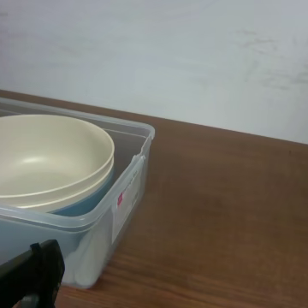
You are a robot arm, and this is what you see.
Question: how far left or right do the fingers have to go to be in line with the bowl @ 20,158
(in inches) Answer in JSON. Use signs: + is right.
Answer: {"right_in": -8.9}

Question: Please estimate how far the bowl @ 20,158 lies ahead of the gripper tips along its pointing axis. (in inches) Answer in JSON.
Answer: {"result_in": 9.5}

